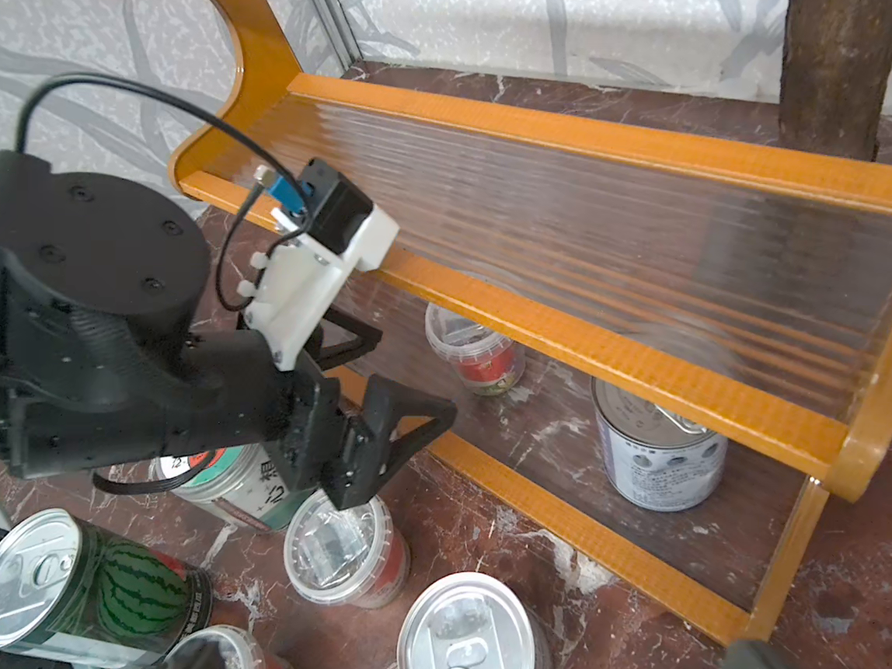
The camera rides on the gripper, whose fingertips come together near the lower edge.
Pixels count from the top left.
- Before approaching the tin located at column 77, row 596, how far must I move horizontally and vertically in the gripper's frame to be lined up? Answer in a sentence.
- The gripper should go 0.232 m to the left and 0.162 m down.
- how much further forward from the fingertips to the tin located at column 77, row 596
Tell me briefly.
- Approx. 0.152 m.
